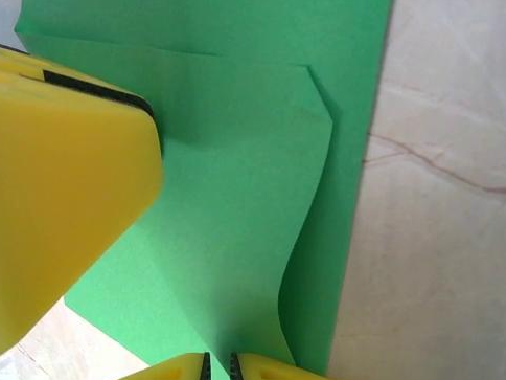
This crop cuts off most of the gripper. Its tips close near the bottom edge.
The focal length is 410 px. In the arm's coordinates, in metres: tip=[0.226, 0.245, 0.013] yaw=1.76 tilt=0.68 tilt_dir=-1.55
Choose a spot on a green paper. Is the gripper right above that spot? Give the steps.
Green paper: at (316, 17)
Where the gripper would land: (231, 364)
Offset right in the picture ≈ 0.016 m
Offset up in the picture ≈ 0.071 m
Picture right, in the arm's axes = (cos(yaw), sin(yaw)) = (cos(1.76), sin(1.76)) = (-0.188, 0.982)
Picture up, in the arm's axes = (-sin(yaw), cos(yaw)) = (-0.982, -0.188)
Move = offset right * picture right + offset up * picture up = 0.016 * (-0.188, 0.982) + 0.071 * (-0.982, -0.188) = (-0.073, 0.002) m
New position = tip + move = (0.226, 0.245) + (-0.073, 0.002) = (0.153, 0.247) m
Length of the move = sqrt((-0.073)^2 + 0.002^2) = 0.073 m
Lined up (within 0.02 m)? 0.073 >= 0.02, so no
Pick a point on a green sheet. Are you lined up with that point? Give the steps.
Green sheet: at (202, 287)
Where the gripper would land: (231, 364)
Offset right in the picture ≈ -0.009 m
Offset up in the picture ≈ 0.017 m
Picture right, in the arm's axes = (cos(yaw), sin(yaw)) = (cos(1.76), sin(1.76)) = (-0.188, 0.982)
Picture up, in the arm's axes = (-sin(yaw), cos(yaw)) = (-0.982, -0.188)
Move = offset right * picture right + offset up * picture up = -0.009 * (-0.188, 0.982) + 0.017 * (-0.982, -0.188) = (-0.015, -0.012) m
New position = tip + move = (0.226, 0.245) + (-0.015, -0.012) = (0.211, 0.233) m
Length of the move = sqrt((-0.015)^2 + (-0.012)^2) = 0.019 m
Lined up (within 0.02 m)? 0.019 < 0.02, so yes
